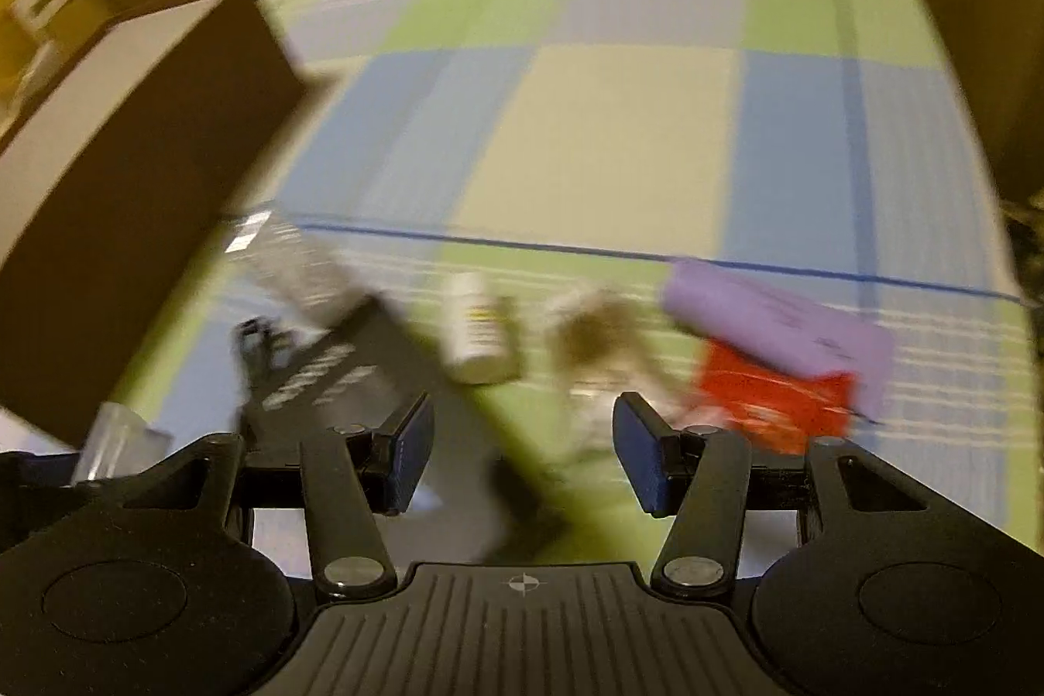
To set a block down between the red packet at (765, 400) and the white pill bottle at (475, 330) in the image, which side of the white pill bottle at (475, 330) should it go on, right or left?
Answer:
Right
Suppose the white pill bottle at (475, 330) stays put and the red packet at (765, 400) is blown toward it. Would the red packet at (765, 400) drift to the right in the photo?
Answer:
No
